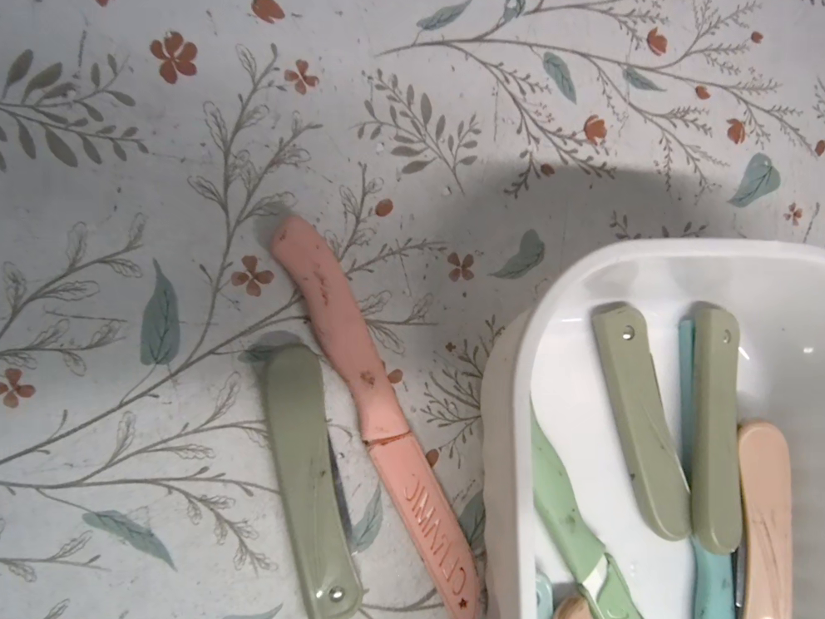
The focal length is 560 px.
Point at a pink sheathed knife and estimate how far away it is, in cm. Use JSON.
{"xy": [308, 257], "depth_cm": 20.6}
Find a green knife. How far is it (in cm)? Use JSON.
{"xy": [585, 555], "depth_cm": 23.5}
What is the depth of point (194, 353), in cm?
20.6
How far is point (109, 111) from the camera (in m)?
0.20
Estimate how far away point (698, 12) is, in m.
0.27
